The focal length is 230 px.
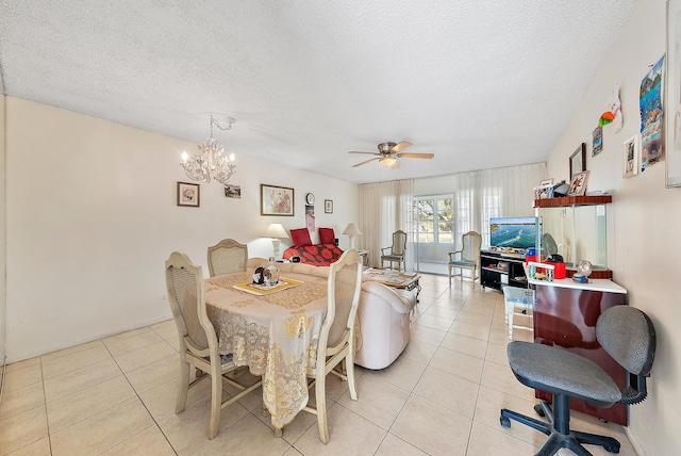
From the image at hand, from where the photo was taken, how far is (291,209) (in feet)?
16.2

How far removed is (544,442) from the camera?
1.36 metres

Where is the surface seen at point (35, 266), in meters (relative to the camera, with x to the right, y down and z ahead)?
(-3.01, 0.38, 2.32)

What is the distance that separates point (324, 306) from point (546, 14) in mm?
2155

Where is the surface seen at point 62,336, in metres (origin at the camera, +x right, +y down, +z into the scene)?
(-2.91, 1.13, 2.46)

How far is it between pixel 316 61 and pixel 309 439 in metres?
2.54

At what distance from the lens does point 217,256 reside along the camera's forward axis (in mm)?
2801

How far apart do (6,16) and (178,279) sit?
1801mm

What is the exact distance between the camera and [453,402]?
1719 millimetres

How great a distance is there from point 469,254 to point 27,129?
6.68 metres

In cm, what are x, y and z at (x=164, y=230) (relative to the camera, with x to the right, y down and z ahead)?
(-237, 4, 315)

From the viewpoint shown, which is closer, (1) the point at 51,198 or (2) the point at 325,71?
(2) the point at 325,71

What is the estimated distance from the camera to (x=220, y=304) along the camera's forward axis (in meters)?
1.53

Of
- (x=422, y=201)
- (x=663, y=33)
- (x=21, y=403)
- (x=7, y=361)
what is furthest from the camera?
(x=422, y=201)

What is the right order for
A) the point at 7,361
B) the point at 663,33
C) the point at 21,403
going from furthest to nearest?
1. the point at 7,361
2. the point at 21,403
3. the point at 663,33

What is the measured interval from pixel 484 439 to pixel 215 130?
3906 millimetres

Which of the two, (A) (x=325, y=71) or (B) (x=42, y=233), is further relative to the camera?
(B) (x=42, y=233)

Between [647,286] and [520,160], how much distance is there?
401cm

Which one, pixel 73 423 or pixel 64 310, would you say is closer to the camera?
pixel 73 423

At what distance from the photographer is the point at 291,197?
16.2 ft

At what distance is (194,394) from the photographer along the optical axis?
1.82 meters

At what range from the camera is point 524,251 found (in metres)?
4.10

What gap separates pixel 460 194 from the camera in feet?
18.1
